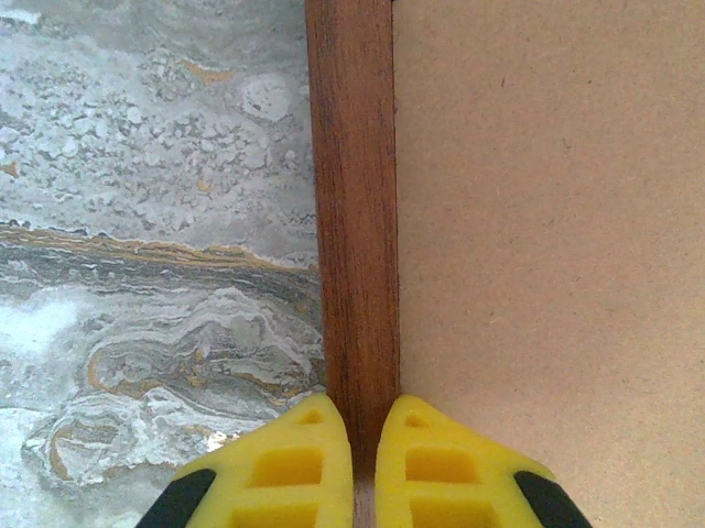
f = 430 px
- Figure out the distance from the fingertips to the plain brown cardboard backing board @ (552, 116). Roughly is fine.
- 80 mm.
